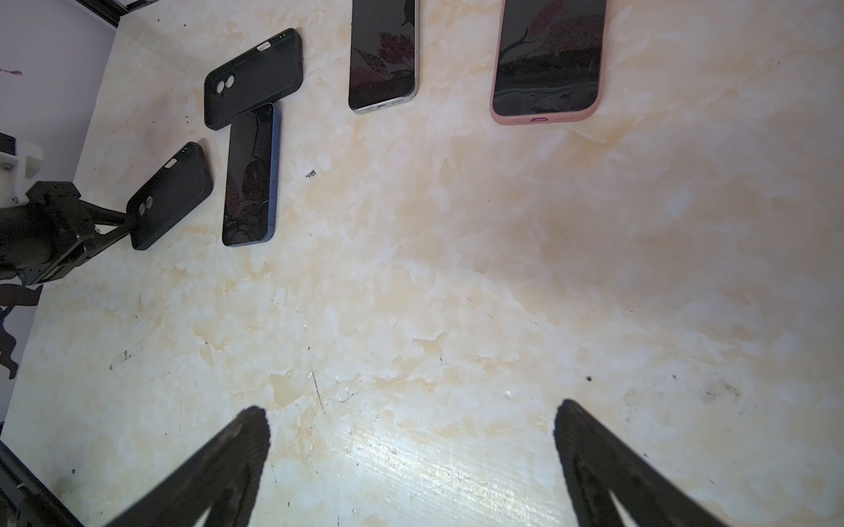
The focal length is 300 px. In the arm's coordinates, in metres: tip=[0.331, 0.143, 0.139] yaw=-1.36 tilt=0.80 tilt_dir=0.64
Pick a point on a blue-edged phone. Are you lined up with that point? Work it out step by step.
Blue-edged phone: pixel (256, 127)
Going straight down, the gripper lands at: (477, 369)
Error right in the picture ≈ -0.227 m
Error up in the picture ≈ 0.233 m
Picture right, in the arm's axes = (cos(yaw), sin(yaw)) = (cos(-1.36), sin(-1.36)) = (0.209, -0.978)
Picture up, in the arm's axes = (-sin(yaw), cos(yaw)) = (0.978, 0.209)
Move = error right × picture right + error up × picture up = -0.227 × (0.209, -0.978) + 0.233 × (0.978, 0.209) = (0.180, 0.271) m
New position = tip + move = (0.331, 0.143) + (0.180, 0.271) = (0.511, 0.414) m
Distance to move = √(0.180² + 0.271²) = 0.325 m
Lined up (within 0.02 m)? 0.325 ≥ 0.02, so no
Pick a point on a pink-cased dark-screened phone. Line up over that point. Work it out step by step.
Pink-cased dark-screened phone: pixel (552, 34)
Going straight down, the gripper lands at: (477, 369)
Error right in the picture ≈ 0.072 m
Error up in the picture ≈ 0.225 m
Picture right, in the arm's axes = (cos(yaw), sin(yaw)) = (cos(-1.36), sin(-1.36)) = (0.209, -0.978)
Picture up, in the arm's axes = (-sin(yaw), cos(yaw)) = (0.978, 0.209)
Move = error right × picture right + error up × picture up = 0.072 × (0.209, -0.978) + 0.225 × (0.978, 0.209) = (0.235, -0.023) m
New position = tip + move = (0.331, 0.143) + (0.235, -0.023) = (0.566, 0.120) m
Distance to move = √(0.235² + (-0.023)²) = 0.236 m
Lined up before the move (within 0.02 m)? 0.236 ≥ 0.02, so no
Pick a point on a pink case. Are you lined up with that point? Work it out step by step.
Pink case: pixel (561, 116)
Going straight down, the gripper lands at: (477, 369)
Error right in the picture ≈ 0.071 m
Error up in the picture ≈ 0.163 m
Picture right, in the arm's axes = (cos(yaw), sin(yaw)) = (cos(-1.36), sin(-1.36)) = (0.209, -0.978)
Picture up, in the arm's axes = (-sin(yaw), cos(yaw)) = (0.978, 0.209)
Move = error right × picture right + error up × picture up = 0.071 × (0.209, -0.978) + 0.163 × (0.978, 0.209) = (0.174, -0.035) m
New position = tip + move = (0.331, 0.143) + (0.174, -0.035) = (0.505, 0.108) m
Distance to move = √(0.174² + (-0.035)²) = 0.177 m
Lined up (within 0.02 m)? 0.177 ≥ 0.02, so no
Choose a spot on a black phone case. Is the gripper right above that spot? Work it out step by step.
Black phone case: pixel (268, 77)
Going straight down, the gripper lands at: (477, 369)
Error right in the picture ≈ -0.220 m
Error up in the picture ≈ 0.294 m
Picture right, in the arm's axes = (cos(yaw), sin(yaw)) = (cos(-1.36), sin(-1.36)) = (0.209, -0.978)
Picture up, in the arm's axes = (-sin(yaw), cos(yaw)) = (0.978, 0.209)
Move = error right × picture right + error up × picture up = -0.220 × (0.209, -0.978) + 0.294 × (0.978, 0.209) = (0.242, 0.277) m
New position = tip + move = (0.331, 0.143) + (0.242, 0.277) = (0.573, 0.420) m
Distance to move = √(0.242² + 0.277²) = 0.368 m
Lined up (within 0.02 m)? 0.368 ≥ 0.02, so no
